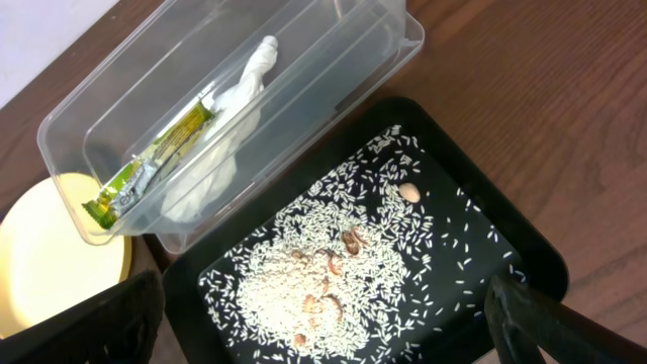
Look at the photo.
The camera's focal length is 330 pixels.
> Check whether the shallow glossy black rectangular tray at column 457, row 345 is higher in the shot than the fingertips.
no
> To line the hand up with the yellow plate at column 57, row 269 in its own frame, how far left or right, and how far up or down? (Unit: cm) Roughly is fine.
29 to the left and 17 down
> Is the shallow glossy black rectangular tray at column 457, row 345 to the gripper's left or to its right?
right
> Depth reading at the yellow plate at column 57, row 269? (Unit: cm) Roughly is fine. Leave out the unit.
36
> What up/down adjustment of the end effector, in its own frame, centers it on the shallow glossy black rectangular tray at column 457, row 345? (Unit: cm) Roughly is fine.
14 down
